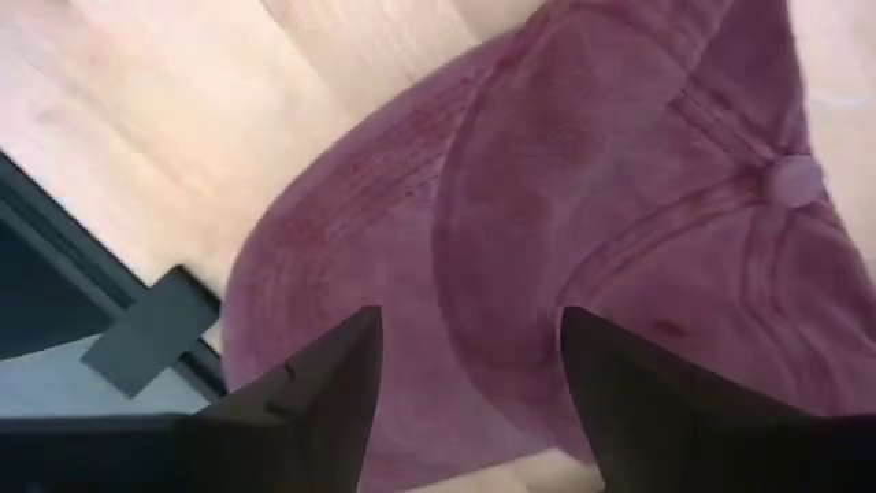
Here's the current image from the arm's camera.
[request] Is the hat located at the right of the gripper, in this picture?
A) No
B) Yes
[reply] B) Yes
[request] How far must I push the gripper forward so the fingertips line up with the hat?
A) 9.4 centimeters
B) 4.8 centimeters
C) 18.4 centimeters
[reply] B) 4.8 centimeters
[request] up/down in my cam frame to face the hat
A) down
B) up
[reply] B) up
